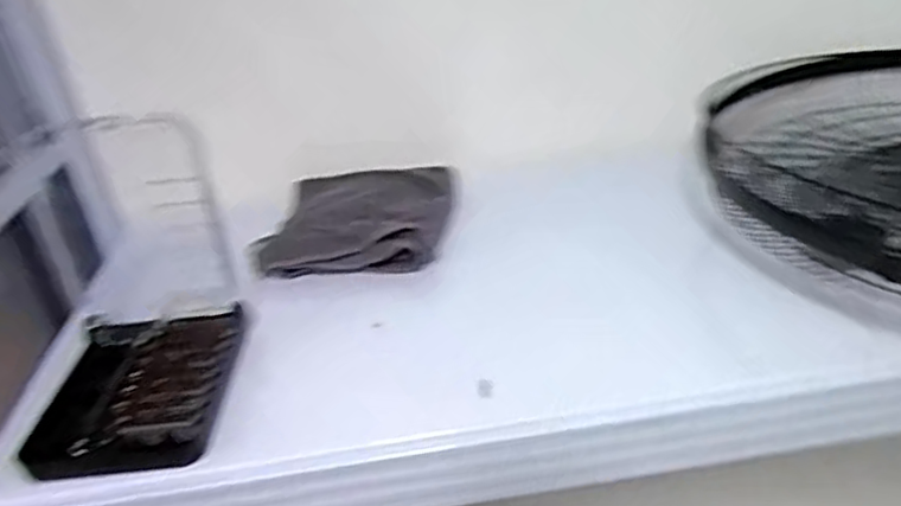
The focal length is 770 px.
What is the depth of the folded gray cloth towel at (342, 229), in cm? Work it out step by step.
Opposite edges: (254, 246), (445, 236)
Physical size ≈ 16.9 cm
Size in the image = √((445 - 254)² + (246 - 236)²) = 191 px
Depth = focal length × physical size / size in the image = 770 × 16.9 / 191 = 68.1 cm
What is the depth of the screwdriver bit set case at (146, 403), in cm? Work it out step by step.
Opposite edges: (27, 472), (241, 305)
Physical size ≈ 17.8 cm
Size in the image = √((241 - 27)² + (472 - 305)²) = 271 px
Depth = focal length × physical size / size in the image = 770 × 17.8 / 271 = 50.6 cm
